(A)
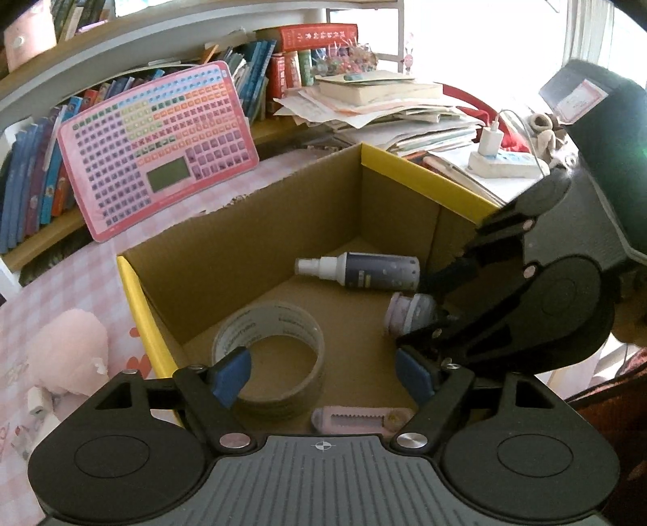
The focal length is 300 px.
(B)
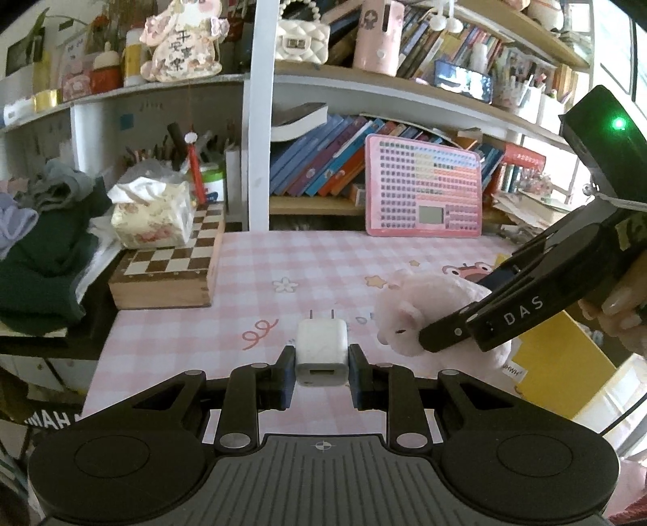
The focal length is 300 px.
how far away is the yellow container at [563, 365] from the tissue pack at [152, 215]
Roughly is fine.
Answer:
~542 mm
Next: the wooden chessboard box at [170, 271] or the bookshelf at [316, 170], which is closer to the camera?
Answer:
the wooden chessboard box
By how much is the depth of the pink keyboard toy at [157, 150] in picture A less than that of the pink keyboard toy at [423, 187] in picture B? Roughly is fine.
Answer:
224 mm
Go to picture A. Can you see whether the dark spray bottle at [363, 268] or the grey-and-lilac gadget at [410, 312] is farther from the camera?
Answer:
the dark spray bottle
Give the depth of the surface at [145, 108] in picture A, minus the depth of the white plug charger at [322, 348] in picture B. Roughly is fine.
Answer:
226 mm
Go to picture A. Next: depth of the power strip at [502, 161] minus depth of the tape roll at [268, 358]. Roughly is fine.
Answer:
~185 mm
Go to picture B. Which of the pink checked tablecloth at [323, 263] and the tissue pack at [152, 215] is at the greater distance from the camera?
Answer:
the pink checked tablecloth
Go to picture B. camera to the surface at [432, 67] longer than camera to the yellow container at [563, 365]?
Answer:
yep
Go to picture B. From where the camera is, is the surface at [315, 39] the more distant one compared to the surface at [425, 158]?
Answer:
nope
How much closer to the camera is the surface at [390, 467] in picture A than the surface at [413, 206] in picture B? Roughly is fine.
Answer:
573 mm
